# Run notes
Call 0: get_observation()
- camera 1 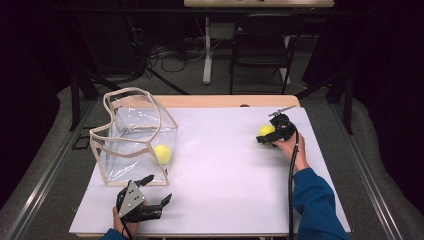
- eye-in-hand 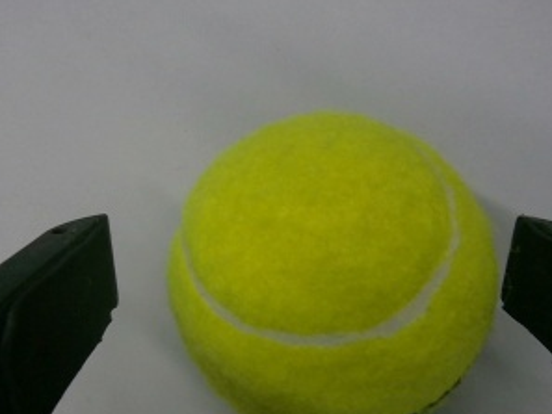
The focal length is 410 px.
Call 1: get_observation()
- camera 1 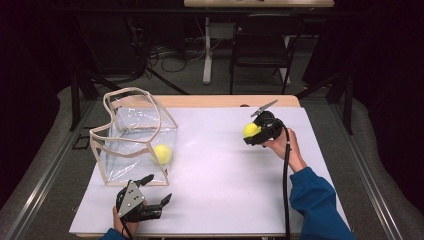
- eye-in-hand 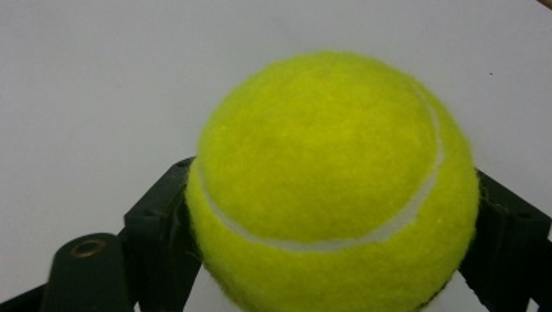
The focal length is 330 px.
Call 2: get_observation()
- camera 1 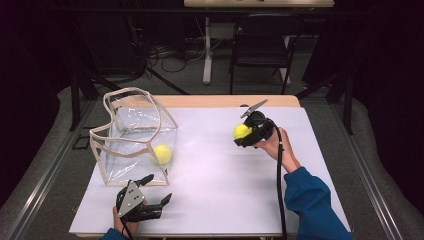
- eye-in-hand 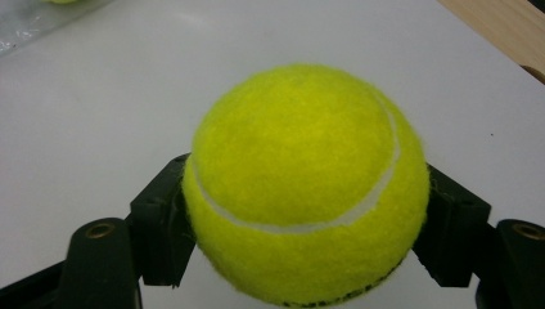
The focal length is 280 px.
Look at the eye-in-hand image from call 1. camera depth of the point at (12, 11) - 227 millimeters
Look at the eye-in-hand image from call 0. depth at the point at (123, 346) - 119 millimeters
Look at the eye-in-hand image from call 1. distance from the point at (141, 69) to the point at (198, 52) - 37 millimeters
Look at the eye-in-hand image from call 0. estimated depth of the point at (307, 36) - 148 millimeters
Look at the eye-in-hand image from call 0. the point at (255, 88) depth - 143 millimeters
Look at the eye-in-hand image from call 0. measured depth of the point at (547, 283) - 79 millimeters
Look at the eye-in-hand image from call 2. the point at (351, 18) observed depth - 242 millimeters
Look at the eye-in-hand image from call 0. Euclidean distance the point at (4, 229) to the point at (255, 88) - 98 millimeters
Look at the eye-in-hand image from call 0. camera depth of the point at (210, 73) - 147 millimeters
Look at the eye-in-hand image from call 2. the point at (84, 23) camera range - 239 millimeters
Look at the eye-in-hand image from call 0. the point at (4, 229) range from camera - 135 millimeters
